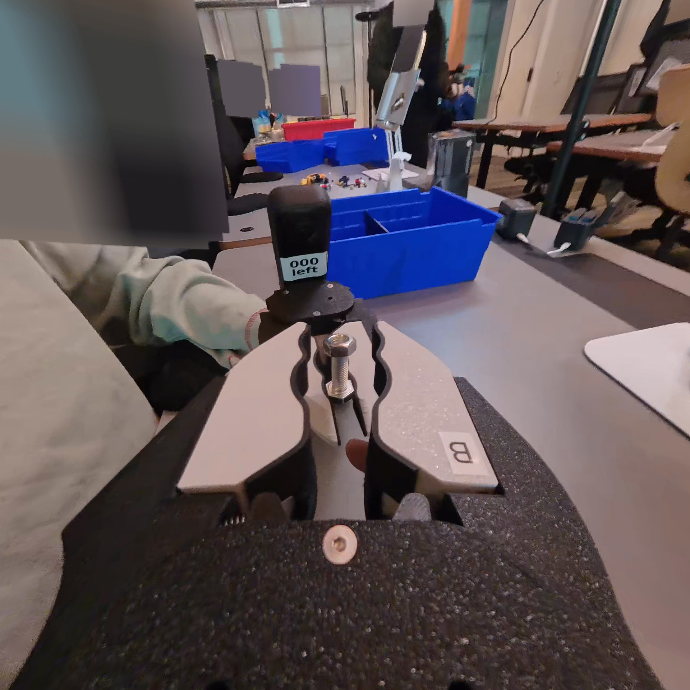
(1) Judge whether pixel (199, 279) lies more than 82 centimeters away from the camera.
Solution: no
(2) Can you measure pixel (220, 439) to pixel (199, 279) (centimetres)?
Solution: 33.5
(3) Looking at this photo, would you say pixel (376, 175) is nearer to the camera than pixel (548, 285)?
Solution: no
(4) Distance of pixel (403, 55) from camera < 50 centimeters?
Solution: no
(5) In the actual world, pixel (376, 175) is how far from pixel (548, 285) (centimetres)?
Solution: 91.1
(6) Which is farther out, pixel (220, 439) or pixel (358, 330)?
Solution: pixel (358, 330)
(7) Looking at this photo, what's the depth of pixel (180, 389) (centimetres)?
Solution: 30.7
